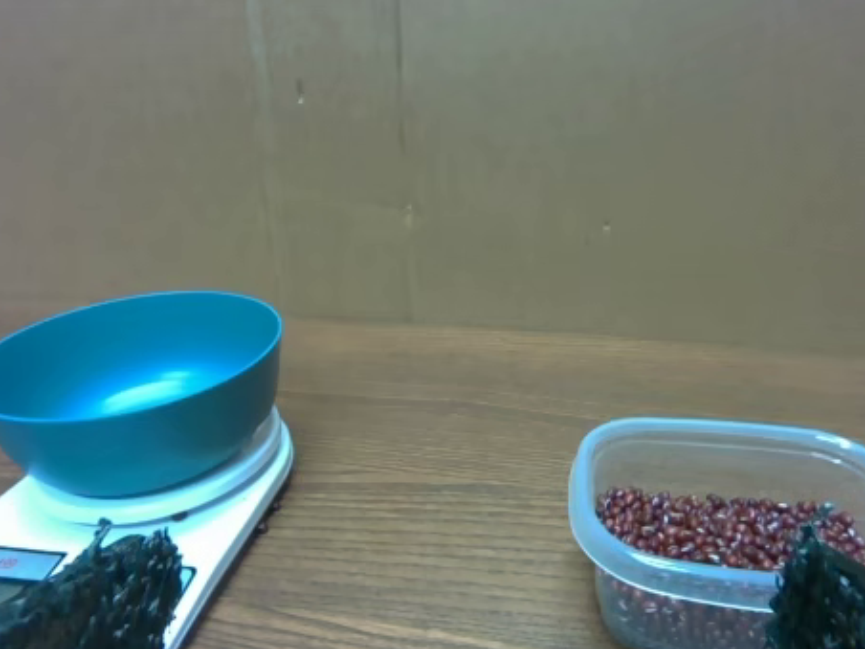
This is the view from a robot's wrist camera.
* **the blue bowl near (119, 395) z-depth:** 419 mm
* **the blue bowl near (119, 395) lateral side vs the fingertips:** Left
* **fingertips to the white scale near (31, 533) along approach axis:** 187 mm
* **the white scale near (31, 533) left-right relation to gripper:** Left
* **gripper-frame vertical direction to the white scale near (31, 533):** Down
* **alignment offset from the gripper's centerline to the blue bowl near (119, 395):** Left 248 mm and down 136 mm
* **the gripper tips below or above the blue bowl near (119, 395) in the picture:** Below
